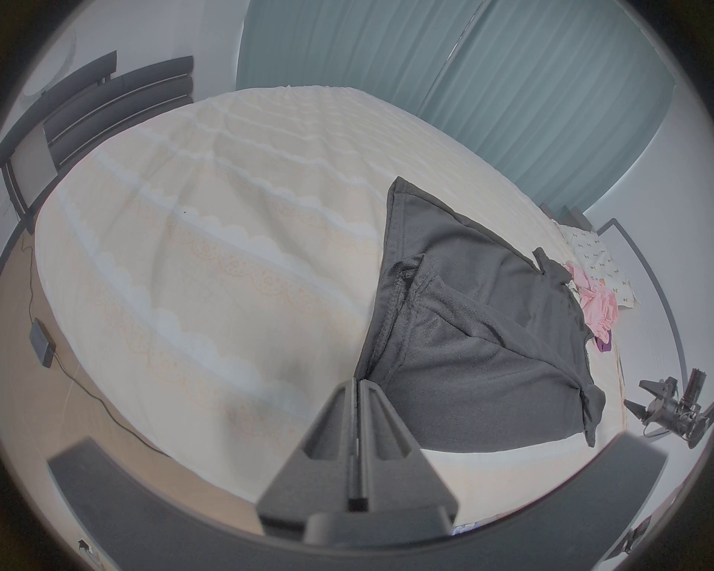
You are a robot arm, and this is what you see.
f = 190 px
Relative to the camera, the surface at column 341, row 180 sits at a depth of 214 mm.
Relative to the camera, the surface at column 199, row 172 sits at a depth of 149 mm.
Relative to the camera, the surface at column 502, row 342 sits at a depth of 154 mm.
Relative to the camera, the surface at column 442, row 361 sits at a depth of 129 mm.
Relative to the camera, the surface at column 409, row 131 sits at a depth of 519 mm.
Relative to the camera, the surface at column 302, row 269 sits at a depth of 133 mm.
